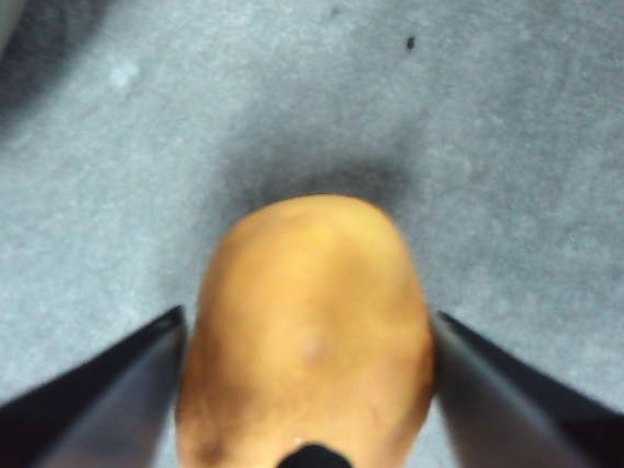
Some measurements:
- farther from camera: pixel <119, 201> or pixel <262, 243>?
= pixel <119, 201>
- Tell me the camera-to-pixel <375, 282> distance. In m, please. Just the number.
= 0.105
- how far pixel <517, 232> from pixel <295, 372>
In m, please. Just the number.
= 0.096
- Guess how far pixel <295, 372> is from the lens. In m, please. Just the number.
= 0.092
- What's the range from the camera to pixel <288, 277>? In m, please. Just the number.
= 0.100
